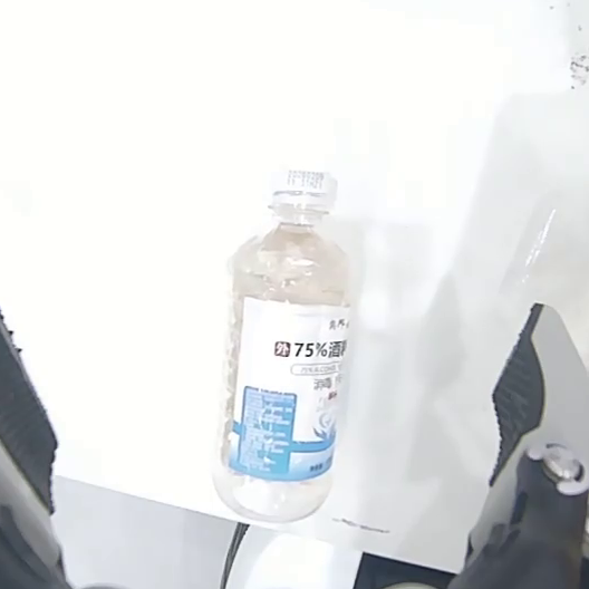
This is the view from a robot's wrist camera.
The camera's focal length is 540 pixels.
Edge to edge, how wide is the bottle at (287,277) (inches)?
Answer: Roughly 2.3 inches
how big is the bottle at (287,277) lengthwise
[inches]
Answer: Roughly 7.2 inches
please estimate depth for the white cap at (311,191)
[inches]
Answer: Roughly 10.3 inches
